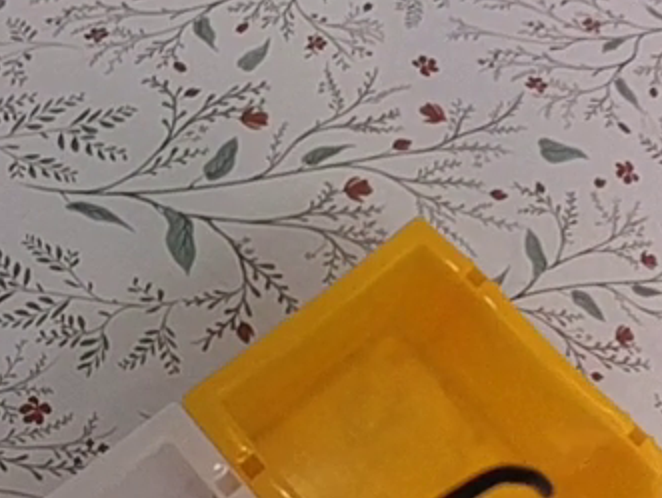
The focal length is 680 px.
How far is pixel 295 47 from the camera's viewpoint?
0.42 metres

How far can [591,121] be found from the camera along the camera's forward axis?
16.27 inches

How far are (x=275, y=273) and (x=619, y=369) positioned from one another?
0.611 ft

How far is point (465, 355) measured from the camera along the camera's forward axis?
0.28 meters

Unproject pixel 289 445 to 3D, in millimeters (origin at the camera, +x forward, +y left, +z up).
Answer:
(295, 18, -87)

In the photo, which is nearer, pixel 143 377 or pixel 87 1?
pixel 143 377

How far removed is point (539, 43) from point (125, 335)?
1.083 feet

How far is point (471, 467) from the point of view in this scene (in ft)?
0.98

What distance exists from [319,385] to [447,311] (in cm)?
7.1

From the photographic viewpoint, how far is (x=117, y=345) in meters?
0.31

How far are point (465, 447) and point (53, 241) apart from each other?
23.2 centimetres

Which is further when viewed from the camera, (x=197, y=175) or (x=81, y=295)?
(x=197, y=175)

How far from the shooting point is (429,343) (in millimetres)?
303

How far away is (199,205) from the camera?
0.35 m

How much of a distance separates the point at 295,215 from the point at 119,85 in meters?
0.14

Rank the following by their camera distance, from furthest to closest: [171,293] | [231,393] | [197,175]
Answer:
[197,175] > [171,293] > [231,393]

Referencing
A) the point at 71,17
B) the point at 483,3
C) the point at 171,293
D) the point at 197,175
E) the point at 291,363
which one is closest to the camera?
the point at 291,363

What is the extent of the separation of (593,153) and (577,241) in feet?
0.22

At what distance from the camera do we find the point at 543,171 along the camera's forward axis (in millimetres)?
389

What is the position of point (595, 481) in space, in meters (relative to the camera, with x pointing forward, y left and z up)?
(0.261, -0.112, -0.095)

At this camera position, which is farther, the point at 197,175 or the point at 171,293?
the point at 197,175

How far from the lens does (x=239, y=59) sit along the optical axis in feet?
1.34

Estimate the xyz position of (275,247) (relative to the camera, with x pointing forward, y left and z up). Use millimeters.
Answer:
(348, 29, 1)
